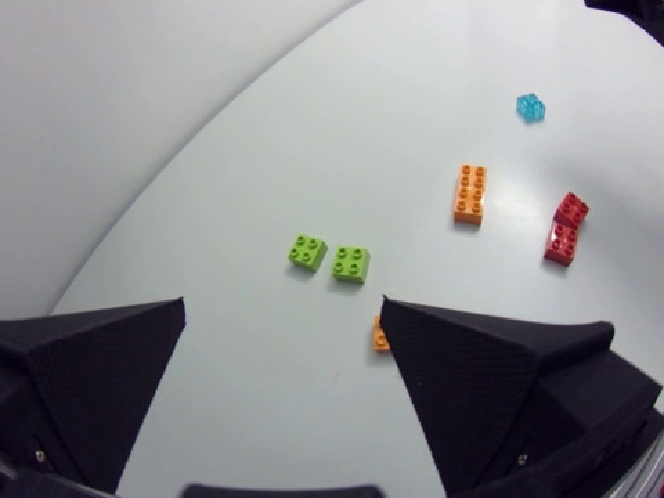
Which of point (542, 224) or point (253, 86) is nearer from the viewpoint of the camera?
point (542, 224)

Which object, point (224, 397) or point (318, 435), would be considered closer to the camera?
point (318, 435)

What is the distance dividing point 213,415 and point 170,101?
56.2 cm

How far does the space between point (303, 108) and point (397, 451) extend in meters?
0.505

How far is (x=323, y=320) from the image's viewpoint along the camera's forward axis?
1.040ft

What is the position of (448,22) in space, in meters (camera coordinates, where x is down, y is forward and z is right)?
(-0.460, 0.504, 0.271)

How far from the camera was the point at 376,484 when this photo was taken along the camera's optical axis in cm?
22.2

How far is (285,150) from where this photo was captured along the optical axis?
1.507 feet

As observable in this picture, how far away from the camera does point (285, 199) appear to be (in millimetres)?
410

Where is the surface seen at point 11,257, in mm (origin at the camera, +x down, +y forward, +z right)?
(36, 386, -638)

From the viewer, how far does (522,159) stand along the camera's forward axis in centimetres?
32.0

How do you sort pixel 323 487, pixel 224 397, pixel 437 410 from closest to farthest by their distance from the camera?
1. pixel 437 410
2. pixel 323 487
3. pixel 224 397

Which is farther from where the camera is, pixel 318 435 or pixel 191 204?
pixel 191 204

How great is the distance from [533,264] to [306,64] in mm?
562

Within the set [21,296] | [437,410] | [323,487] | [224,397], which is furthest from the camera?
[21,296]

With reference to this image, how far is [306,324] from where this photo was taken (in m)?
0.320

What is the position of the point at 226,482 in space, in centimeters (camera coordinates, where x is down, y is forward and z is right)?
(25.4, 25.5, -9.9)

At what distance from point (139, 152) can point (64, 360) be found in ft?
2.046

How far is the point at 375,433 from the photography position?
9.77 inches

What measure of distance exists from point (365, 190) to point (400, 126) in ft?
0.380

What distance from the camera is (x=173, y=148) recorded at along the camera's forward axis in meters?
0.577

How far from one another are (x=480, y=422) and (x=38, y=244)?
0.724 meters

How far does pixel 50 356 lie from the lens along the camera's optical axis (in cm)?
3.6
